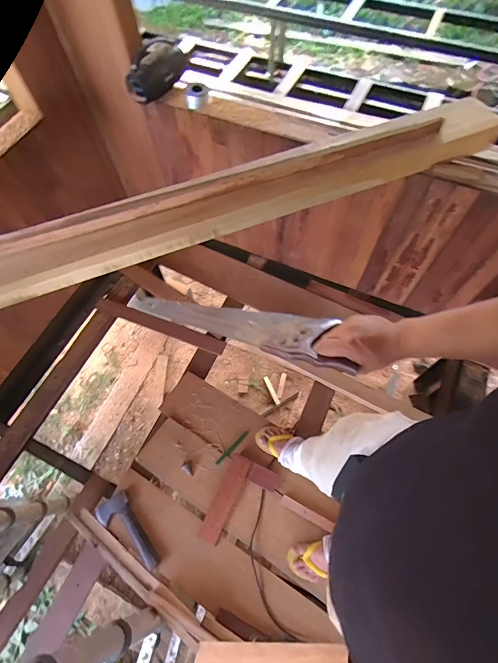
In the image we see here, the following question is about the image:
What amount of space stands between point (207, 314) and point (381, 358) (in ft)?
1.072

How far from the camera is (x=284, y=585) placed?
1095 millimetres

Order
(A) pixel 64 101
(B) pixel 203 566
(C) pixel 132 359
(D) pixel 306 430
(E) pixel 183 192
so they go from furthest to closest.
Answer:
(C) pixel 132 359
(D) pixel 306 430
(A) pixel 64 101
(B) pixel 203 566
(E) pixel 183 192

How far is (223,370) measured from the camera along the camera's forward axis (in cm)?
224.6

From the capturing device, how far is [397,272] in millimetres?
1348

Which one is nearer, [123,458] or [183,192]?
[183,192]

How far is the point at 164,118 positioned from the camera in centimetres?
125.1

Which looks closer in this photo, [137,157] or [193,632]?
[193,632]

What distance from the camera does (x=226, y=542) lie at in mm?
1147

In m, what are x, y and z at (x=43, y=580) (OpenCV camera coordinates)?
(-1.068, 1.301, 1.833)

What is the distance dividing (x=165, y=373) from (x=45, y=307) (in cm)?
103.3

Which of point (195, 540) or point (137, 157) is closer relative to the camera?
point (195, 540)

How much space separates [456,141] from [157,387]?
1.963 m

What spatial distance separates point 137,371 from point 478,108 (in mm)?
2122

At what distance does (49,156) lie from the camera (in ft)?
4.164

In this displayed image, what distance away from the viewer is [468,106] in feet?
3.103

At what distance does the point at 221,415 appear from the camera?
4.272ft

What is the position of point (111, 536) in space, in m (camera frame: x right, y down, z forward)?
(-0.451, 0.674, 1.157)

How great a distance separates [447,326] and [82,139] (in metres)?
1.460

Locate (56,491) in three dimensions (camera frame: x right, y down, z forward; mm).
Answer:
(-1089, 903, 1990)

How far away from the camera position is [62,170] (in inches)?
52.14

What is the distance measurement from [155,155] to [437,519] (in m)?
1.507

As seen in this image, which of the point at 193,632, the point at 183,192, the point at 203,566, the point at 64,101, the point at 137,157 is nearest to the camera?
the point at 183,192
